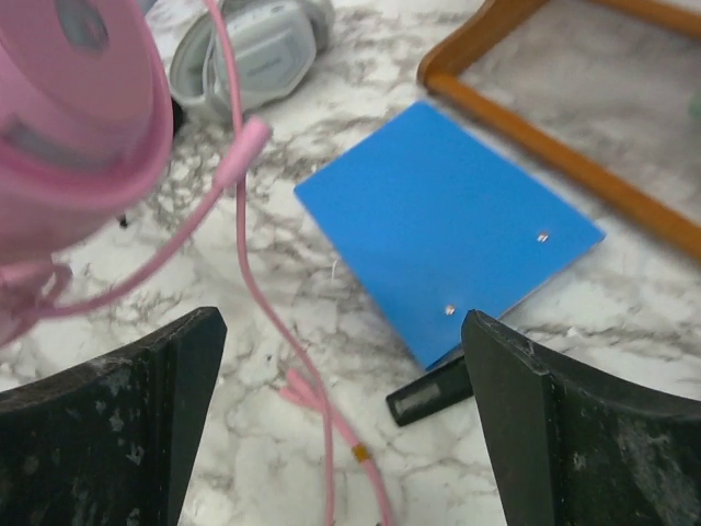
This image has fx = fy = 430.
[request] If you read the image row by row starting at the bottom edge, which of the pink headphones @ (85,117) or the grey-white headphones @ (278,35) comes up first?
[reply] the pink headphones
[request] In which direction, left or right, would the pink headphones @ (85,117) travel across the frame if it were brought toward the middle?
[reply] right
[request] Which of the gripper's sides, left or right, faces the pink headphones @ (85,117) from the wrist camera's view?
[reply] left
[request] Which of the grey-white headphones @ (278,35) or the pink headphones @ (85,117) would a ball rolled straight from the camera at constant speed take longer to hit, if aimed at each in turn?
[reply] the grey-white headphones
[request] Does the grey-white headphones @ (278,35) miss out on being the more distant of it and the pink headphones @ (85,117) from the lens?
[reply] no
